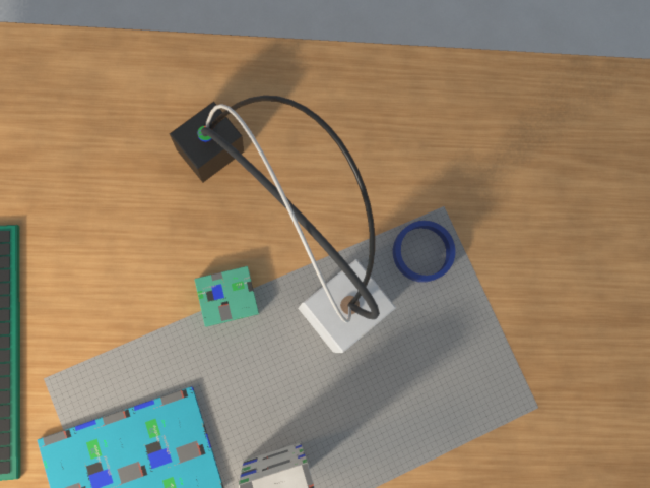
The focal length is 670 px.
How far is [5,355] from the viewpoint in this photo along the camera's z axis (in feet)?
3.087

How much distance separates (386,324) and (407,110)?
0.343 m

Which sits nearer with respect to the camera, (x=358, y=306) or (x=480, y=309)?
(x=358, y=306)

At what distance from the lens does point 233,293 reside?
0.971m

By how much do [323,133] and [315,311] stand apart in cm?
31.3

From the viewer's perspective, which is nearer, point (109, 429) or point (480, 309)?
point (109, 429)

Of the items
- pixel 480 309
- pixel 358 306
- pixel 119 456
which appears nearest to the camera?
pixel 358 306

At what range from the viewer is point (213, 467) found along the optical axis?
37.22 inches

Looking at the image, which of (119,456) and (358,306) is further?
(119,456)

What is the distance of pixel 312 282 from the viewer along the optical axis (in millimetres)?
1011

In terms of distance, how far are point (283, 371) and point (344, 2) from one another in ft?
3.773

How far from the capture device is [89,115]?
102.1 centimetres

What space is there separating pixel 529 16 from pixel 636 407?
1.176m

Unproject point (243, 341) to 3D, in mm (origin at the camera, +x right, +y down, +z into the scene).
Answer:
(-121, 144, 989)

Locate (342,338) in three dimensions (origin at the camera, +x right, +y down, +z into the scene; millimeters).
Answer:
(23, 123, 877)

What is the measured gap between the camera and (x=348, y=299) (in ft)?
2.888

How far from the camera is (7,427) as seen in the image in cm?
92.7

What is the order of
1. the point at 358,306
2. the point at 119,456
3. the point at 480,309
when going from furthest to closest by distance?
the point at 480,309 > the point at 119,456 > the point at 358,306

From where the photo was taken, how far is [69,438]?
935 mm

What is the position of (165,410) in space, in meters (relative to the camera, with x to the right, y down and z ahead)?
(-0.228, 0.237, 0.952)

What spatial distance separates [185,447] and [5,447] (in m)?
0.245

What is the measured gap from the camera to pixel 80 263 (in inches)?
38.82

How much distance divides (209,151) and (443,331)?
17.27 inches
